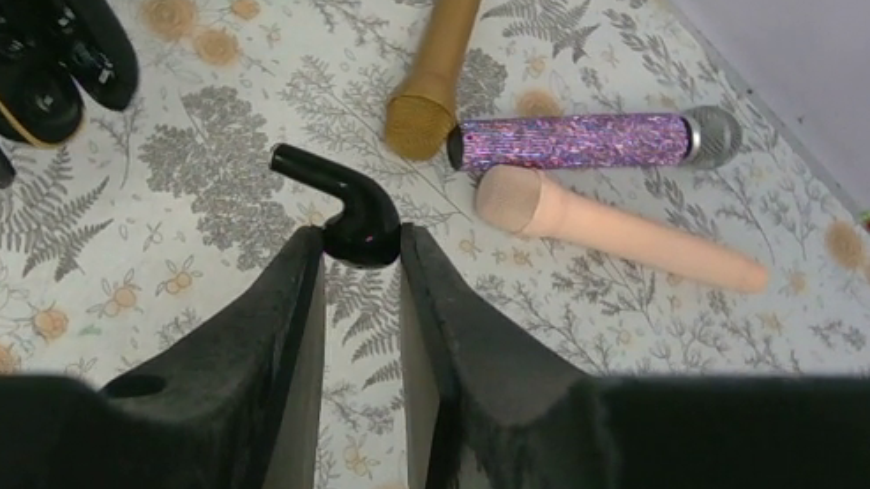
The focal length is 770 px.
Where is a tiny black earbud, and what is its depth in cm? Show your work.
Location: (360, 232)
Edge pixels: (310, 151), (384, 265)
Size in the image = √((384 − 310)² + (265 − 151)²) = 136 px
Real size ≈ 2.6 cm
Depth = focal length × real size / size in the image = 770 × 2.6 / 136 = 14.7 cm
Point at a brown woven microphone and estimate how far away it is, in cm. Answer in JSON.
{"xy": [422, 103], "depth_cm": 51.9}
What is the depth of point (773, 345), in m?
0.584
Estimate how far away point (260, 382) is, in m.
0.076
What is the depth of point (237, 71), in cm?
53.8
